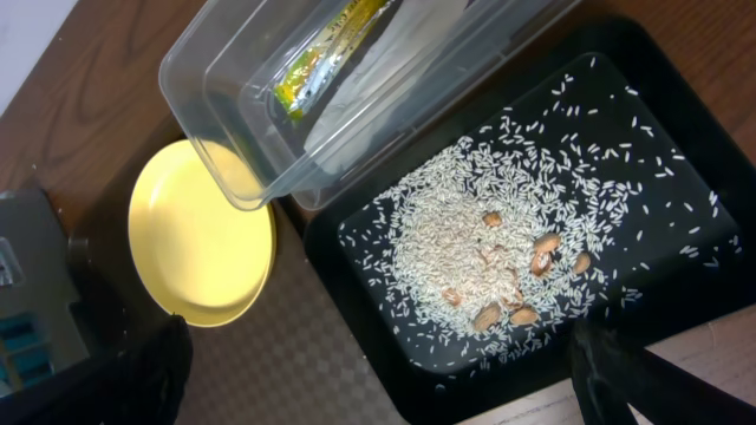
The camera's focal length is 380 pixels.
Which way, right or left, is the correct direction to pan the camera to centre the black tray at pixel column 697, row 295? Format: JSON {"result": "right"}
In a left-to-right mirrored copy of this picture, which half holds the part of the black tray at pixel column 697, row 295: right or left? Format: JSON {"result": "left"}
